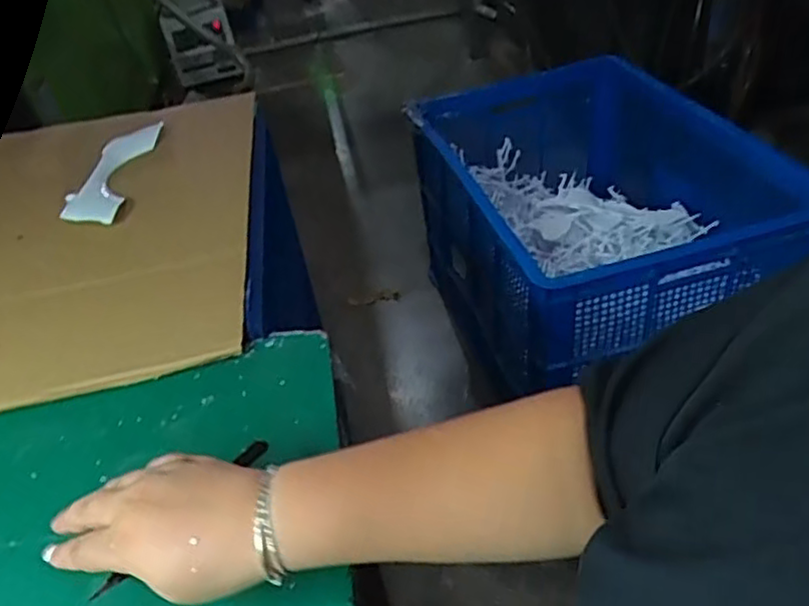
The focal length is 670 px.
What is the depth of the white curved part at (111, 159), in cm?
85.5
